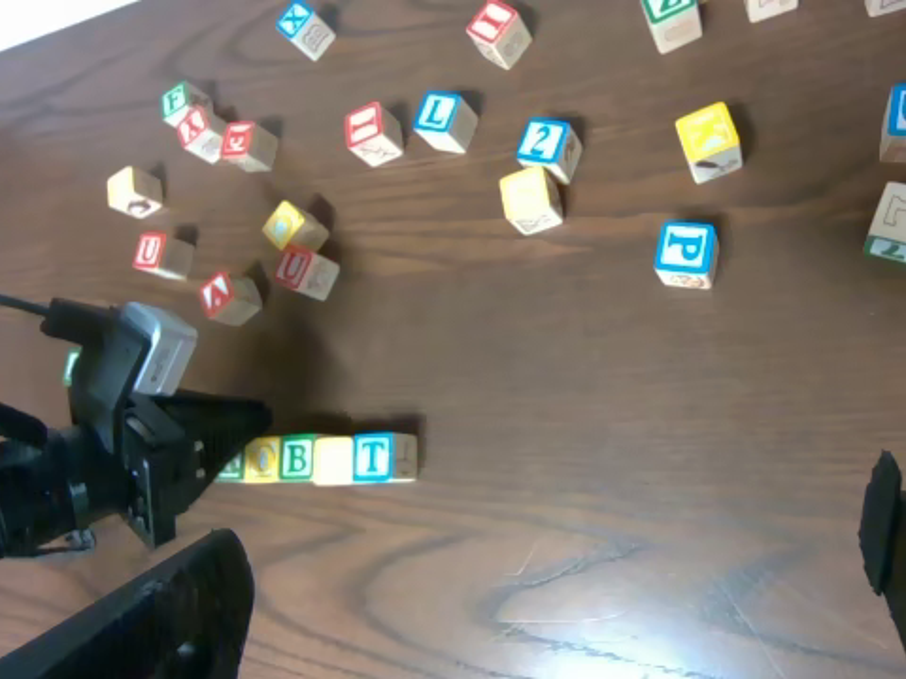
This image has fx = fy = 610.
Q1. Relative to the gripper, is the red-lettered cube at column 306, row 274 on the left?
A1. Yes

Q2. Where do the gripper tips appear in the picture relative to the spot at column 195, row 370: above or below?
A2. Below

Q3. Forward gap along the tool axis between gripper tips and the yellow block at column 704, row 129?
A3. 30.1 centimeters

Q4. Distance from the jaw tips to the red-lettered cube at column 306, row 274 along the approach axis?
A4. 34.6 centimeters

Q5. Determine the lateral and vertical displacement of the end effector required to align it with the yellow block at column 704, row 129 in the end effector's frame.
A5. Right by 9.2 centimeters, then up by 3.4 centimeters

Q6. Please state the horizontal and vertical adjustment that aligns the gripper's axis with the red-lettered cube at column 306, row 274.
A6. Left by 17.2 centimeters, then down by 7.0 centimeters

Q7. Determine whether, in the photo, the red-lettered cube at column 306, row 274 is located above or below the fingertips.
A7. Above

